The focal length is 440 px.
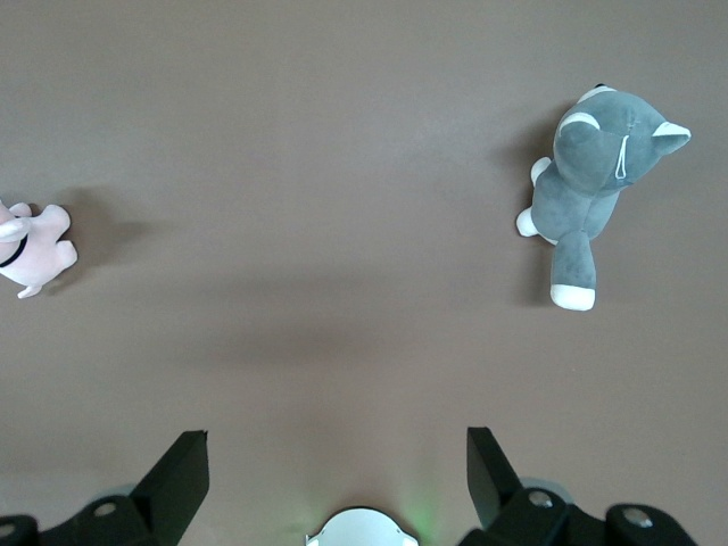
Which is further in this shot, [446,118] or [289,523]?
[289,523]

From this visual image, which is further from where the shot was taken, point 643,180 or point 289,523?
point 289,523

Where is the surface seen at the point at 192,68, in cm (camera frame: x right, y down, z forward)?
(-24.6, -29.2, 61.8)

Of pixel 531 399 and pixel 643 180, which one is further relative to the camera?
pixel 531 399

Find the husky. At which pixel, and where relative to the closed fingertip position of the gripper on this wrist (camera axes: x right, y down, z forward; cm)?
[592, 172], offset (26.6, -17.6, 33.1)

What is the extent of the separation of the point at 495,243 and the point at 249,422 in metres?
0.48

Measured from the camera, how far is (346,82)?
0.61 m

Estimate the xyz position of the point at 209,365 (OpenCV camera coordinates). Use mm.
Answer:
(-250, 145, 700)

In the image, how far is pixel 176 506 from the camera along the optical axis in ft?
0.41

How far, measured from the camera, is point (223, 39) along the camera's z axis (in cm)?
61.0

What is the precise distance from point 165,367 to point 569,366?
2.090ft

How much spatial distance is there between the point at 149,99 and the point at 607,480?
0.92 metres

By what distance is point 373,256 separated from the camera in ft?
2.16

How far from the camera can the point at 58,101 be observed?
634 mm

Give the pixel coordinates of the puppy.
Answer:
(29, 247)

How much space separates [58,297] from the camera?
0.69 meters

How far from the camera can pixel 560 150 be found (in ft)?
1.66

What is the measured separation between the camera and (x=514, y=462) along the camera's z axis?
710mm

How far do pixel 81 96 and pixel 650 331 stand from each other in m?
0.91
